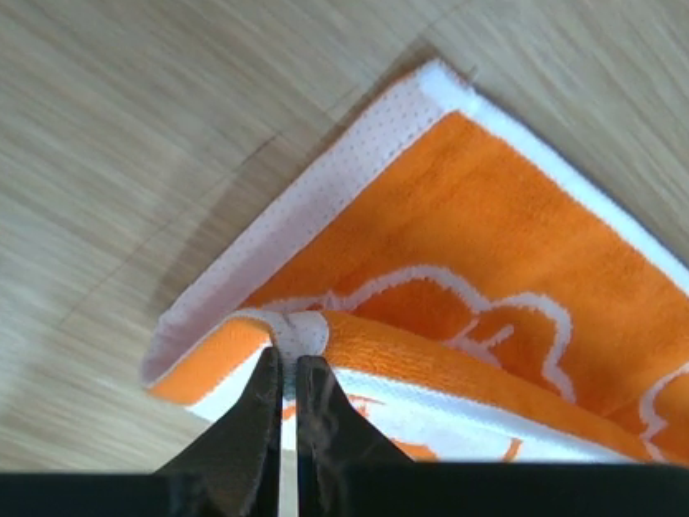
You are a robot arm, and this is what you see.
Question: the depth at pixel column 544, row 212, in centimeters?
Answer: Around 20.1 cm.

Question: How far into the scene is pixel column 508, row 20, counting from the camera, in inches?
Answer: Estimated at 6.6 in.

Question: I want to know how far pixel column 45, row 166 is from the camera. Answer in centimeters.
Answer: 17.6 cm or so.

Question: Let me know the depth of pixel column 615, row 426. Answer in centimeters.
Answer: The depth is 24.3 cm.

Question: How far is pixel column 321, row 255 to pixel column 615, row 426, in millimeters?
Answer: Straight line: 132 mm.

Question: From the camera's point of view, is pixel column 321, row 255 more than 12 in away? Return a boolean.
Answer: false

